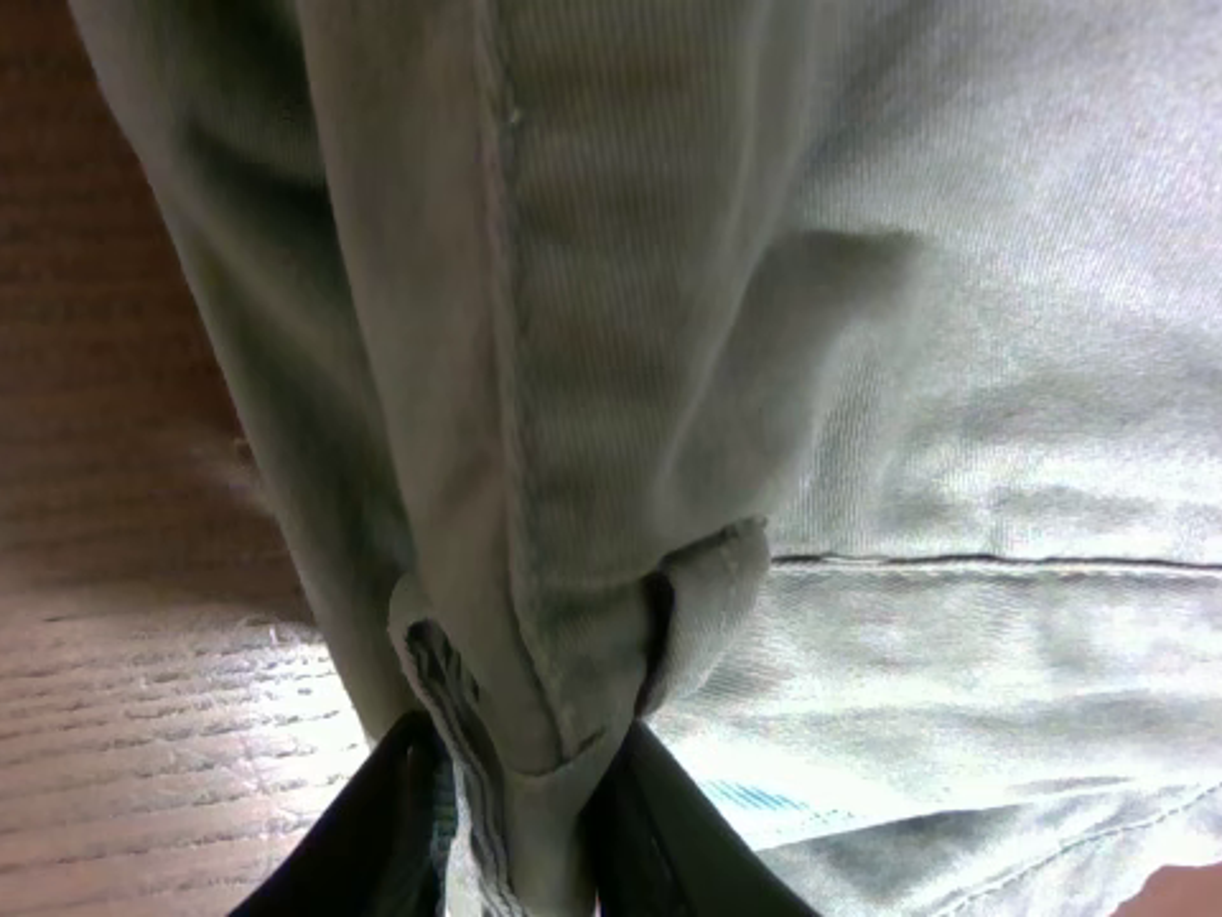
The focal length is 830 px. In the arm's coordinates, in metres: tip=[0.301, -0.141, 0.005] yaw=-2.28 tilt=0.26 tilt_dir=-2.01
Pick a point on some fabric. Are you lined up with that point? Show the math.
Fabric: pixel (838, 278)
Where the gripper would land: (513, 753)
Offset right in the image ≈ 0.039 m
Offset up in the image ≈ 0.051 m
Image right, in the arm's axes = (cos(yaw), sin(yaw)) = (cos(-2.28), sin(-2.28)) = (-0.651, -0.759)
Image up, in the arm's axes = (-sin(yaw), cos(yaw)) = (0.759, -0.651)
Move = offset right × image right + offset up × image up = 0.039 × (-0.651, -0.759) + 0.051 × (0.759, -0.651) = (0.013, -0.063) m
Target = tip + move = (0.301, -0.141) + (0.013, -0.063) = (0.314, -0.204) m
Length of the move = √(0.013² + (-0.063)²) = 0.064 m
Lined up (within 0.02 m)? 0.064 ≥ 0.02, so no
